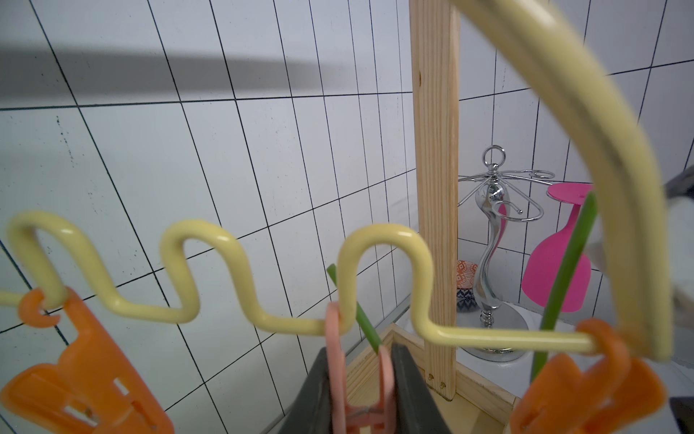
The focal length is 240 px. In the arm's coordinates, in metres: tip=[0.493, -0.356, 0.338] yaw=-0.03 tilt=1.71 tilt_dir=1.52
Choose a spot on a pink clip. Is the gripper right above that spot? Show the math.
Pink clip: pixel (333, 350)
Spot straight below the gripper: (356, 355)
Offset right in the picture ≈ -0.005 m
Offset up in the picture ≈ -0.015 m (as if seen from straight overhead; perspective puts the point's pixel above the landing spot)
Picture right, in the arm's axes = (cos(yaw), sin(yaw)) = (cos(-0.03), sin(-0.03)) = (1.000, -0.030)
Picture up, in the arm's axes = (-sin(yaw), cos(yaw)) = (0.030, 1.000)
Move = offset right · picture right + offset up · picture up = -0.005 · (1.000, -0.030) + (-0.015) · (0.030, 1.000) = (-0.005, -0.015) m
Goal = tip + move = (0.493, -0.356) + (-0.005, -0.015) = (0.488, -0.371) m
Length of the move = √((-0.005)² + (-0.015)²) = 0.016 m
Lined up (within 0.02 m)? 0.016 < 0.02, so yes
